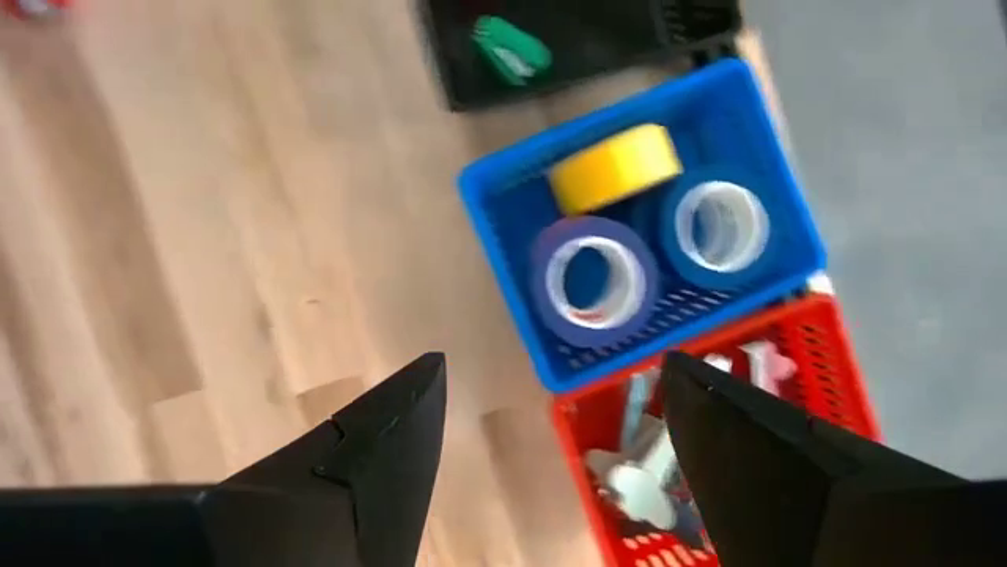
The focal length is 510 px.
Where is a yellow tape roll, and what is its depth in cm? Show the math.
Location: (631, 159)
Edge pixels: (553, 194), (672, 144)
Size in the image = √((672 - 553)² + (194 - 144)²) = 129 px
Actual size ≈ 6.1 cm
Depth = focal length · actual size / size in the image = 510 · 6.1 / 129 = 24.1 cm
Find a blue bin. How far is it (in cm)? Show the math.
Location: (704, 104)
Edge pixels: (501, 285), (785, 163)
Size in the image = √((785 - 501)² + (285 - 163)²) = 309 px
Actual size ≈ 15.1 cm
Depth = focal length · actual size / size in the image = 510 · 15.1 / 309 = 24.9 cm
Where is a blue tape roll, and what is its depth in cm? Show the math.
Location: (595, 325)
Edge pixels: (594, 218), (594, 347)
Size in the image = 347 - 218 = 129 px
Actual size ≈ 6.1 cm
Depth = focal length · actual size / size in the image = 510 · 6.1 / 129 = 24.1 cm
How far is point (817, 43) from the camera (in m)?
0.948
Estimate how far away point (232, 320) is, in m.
0.275
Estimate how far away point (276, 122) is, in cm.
27.6
